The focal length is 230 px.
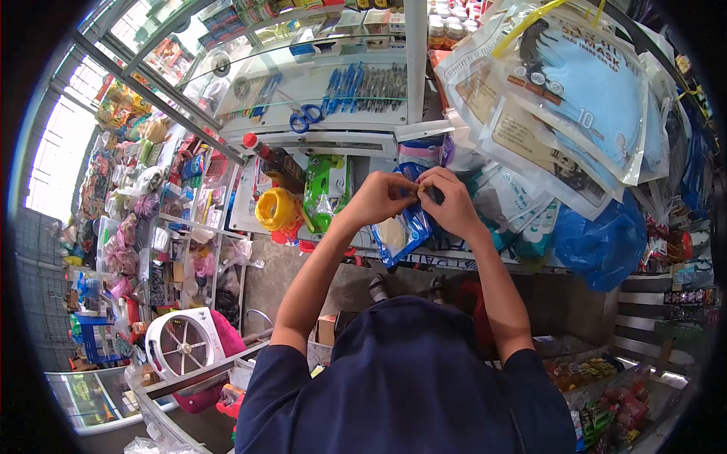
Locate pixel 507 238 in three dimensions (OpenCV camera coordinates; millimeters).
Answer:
(346, 18, 531)

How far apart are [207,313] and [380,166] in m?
0.975

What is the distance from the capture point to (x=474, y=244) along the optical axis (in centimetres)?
39.2

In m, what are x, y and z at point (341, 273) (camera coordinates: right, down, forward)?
(-0.227, 0.297, 1.619)

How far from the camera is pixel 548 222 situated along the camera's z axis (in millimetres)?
415

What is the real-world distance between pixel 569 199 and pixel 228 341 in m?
1.206

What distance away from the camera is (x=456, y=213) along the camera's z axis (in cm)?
37.8

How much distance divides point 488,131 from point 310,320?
40.5 centimetres

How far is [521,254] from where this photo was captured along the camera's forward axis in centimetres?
51.8

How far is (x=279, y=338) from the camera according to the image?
370 mm

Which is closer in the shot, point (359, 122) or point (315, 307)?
point (315, 307)

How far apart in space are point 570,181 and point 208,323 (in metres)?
1.222

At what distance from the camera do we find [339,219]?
1.256 feet

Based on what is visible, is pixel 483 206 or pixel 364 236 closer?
pixel 483 206

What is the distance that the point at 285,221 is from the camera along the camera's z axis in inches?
23.50

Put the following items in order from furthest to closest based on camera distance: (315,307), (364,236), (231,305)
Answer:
(231,305) → (364,236) → (315,307)

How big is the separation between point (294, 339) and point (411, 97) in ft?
1.567

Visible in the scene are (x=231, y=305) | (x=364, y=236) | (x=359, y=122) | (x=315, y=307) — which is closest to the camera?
(x=315, y=307)

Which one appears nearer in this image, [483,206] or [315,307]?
[315,307]

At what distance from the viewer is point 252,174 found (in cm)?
70.1

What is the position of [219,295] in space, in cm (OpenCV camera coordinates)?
(-115.5, 47.7, 142.1)

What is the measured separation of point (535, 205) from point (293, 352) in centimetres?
52.9

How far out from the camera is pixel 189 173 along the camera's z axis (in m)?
1.087
